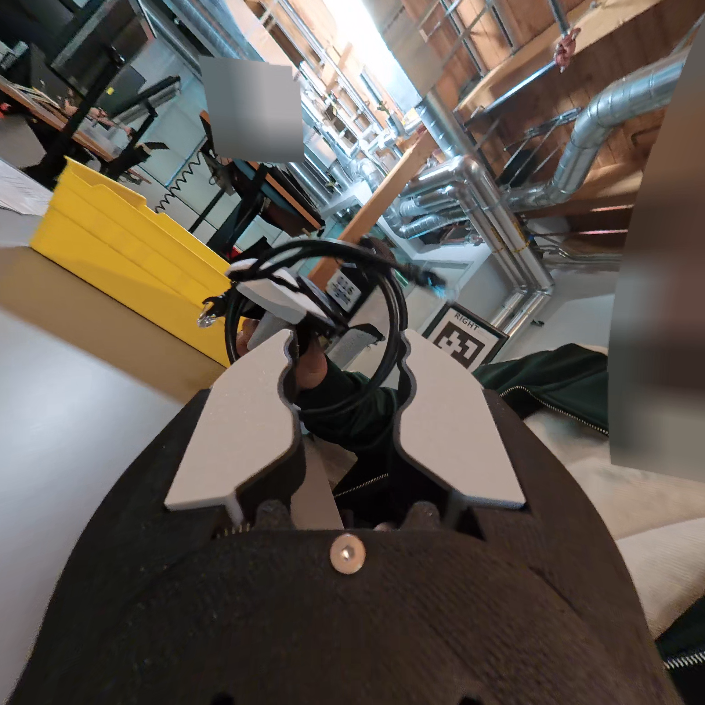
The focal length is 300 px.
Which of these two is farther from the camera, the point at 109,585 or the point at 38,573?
the point at 38,573

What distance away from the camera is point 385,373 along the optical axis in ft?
0.63

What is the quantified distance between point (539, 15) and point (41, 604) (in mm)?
3507

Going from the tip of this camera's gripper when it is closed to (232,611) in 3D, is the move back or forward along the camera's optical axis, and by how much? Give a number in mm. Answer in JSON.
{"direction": "back", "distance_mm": 101}

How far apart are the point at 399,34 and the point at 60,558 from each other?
10.153 ft

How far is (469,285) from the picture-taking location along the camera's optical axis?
10.791ft

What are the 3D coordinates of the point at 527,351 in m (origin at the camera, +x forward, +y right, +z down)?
(2.960, 1.754, -0.006)

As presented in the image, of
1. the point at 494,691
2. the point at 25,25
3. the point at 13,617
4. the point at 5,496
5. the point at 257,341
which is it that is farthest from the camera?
the point at 25,25

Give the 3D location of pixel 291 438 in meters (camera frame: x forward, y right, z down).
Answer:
(0.075, -0.016, 0.022)

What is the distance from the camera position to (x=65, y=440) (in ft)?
0.54

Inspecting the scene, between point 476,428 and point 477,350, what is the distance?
1.05 metres

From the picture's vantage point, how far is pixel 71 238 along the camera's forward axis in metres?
0.32

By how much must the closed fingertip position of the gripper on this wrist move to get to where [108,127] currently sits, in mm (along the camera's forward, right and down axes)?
(3308, -2842, -2620)

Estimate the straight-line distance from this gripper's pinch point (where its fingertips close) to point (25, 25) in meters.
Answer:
6.08

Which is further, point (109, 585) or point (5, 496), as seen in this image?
point (5, 496)

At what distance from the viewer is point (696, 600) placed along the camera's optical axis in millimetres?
198

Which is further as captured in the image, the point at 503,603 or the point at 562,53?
the point at 562,53

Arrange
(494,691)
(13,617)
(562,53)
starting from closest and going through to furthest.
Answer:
1. (494,691)
2. (13,617)
3. (562,53)

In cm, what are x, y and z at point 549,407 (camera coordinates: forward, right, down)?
(36.3, 24.2, 6.8)

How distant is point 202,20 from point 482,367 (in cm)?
579.0

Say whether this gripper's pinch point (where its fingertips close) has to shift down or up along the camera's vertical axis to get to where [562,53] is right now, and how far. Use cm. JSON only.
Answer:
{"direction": "up", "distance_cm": 169.5}

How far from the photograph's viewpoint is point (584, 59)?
212.3 cm

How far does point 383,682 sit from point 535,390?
0.39 metres

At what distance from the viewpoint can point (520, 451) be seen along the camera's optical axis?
0.236 ft

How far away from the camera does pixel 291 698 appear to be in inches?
1.45

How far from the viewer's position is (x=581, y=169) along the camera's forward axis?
6.546 feet

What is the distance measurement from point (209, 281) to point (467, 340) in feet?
2.96
